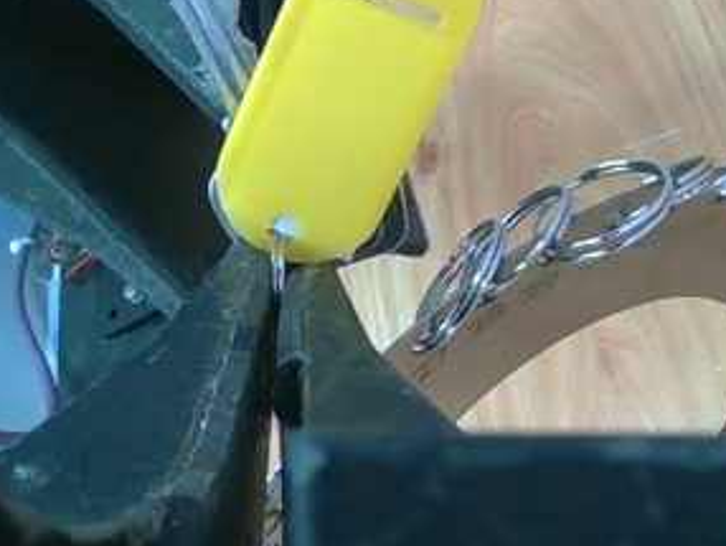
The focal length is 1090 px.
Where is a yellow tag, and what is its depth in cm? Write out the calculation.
Location: (369, 39)
Edges: (269, 41), (430, 116)
Apparent span = sqrt((430 - 269)**2 + (116 - 41)**2) = 178 px
True span ~ 2.2 cm
Distance = focal length * true span / apparent span = 1090 * 2.2 / 178 = 13.5 cm
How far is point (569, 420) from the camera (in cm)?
38.5
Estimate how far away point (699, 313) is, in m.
0.367
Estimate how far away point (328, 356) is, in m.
0.103
